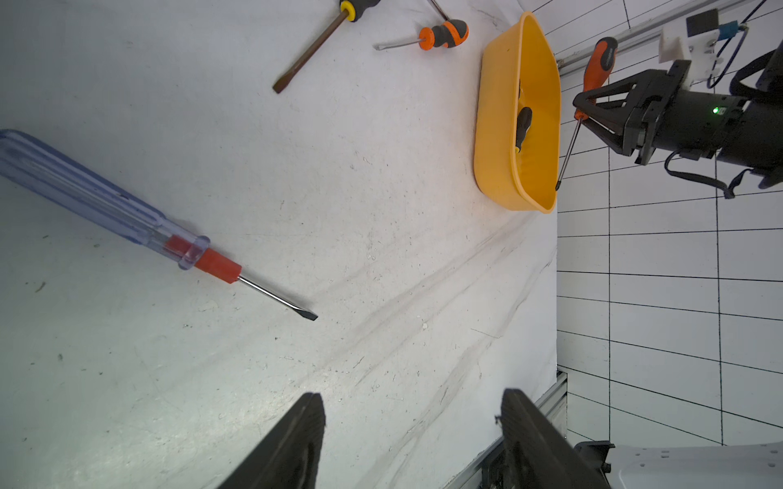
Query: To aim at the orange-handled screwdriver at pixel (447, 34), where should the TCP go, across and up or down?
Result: Centering the claw on the orange-handled screwdriver at pixel (447, 34) means moving it 0.051 m to the right and 0.146 m up.
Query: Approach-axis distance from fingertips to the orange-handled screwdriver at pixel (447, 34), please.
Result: For the fingertips to be even with the orange-handled screwdriver at pixel (447, 34), the arm must advance 0.315 m.
